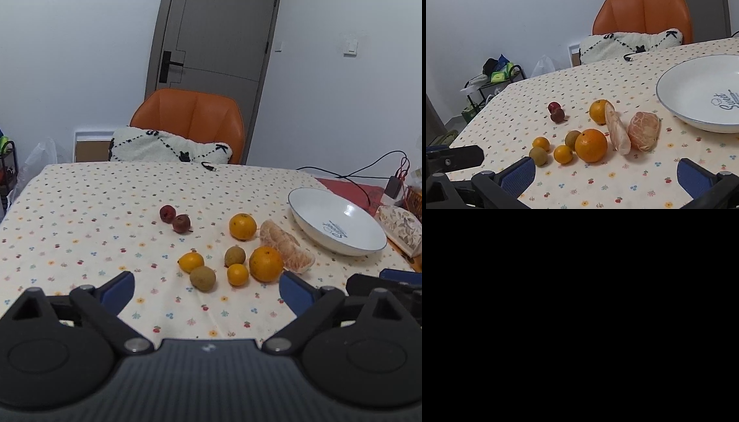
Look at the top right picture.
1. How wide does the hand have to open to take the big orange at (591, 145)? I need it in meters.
Around 0.043 meters
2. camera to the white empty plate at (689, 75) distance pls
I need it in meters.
Around 0.371 meters
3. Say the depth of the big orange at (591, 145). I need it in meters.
Around 0.276 meters
